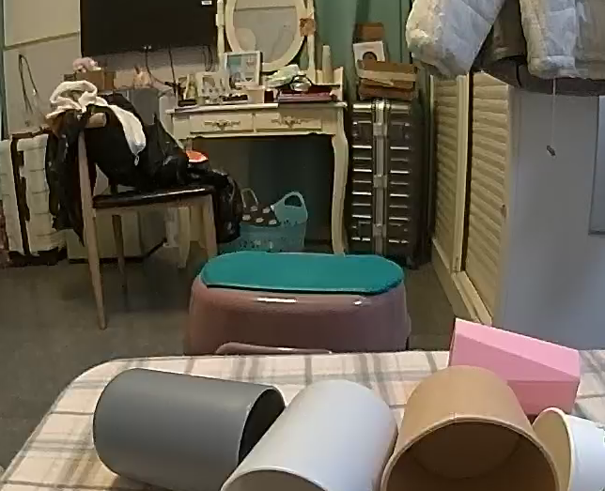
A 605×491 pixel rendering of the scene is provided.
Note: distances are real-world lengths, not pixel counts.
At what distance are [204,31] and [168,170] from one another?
1.140m

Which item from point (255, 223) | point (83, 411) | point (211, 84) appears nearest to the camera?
point (83, 411)

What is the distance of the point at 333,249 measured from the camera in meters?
2.560

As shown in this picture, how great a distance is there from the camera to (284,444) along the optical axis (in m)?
0.257

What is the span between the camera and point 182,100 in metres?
2.402

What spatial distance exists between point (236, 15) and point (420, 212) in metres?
1.268

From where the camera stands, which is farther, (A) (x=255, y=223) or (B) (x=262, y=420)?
(A) (x=255, y=223)

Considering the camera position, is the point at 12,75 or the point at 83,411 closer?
the point at 83,411

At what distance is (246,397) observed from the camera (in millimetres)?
300

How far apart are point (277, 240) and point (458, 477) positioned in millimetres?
1714

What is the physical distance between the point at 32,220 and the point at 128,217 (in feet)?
1.781

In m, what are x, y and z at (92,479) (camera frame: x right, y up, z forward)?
(-0.135, -0.145, 0.330)

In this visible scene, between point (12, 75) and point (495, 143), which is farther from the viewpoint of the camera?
point (12, 75)

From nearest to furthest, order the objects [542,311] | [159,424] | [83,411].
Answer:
1. [159,424]
2. [83,411]
3. [542,311]

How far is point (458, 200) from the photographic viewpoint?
2.046m

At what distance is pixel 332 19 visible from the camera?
2.591m

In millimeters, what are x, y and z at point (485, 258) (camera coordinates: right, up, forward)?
(528, -27, 1622)

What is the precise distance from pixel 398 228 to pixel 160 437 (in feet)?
7.264

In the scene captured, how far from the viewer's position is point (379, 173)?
2.365 metres

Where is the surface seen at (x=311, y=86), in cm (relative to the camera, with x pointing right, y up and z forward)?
(3.9, 67.5, 238.7)

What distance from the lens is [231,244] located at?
1.944 meters

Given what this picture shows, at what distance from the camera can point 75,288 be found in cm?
232.2

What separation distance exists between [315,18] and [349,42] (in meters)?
0.200
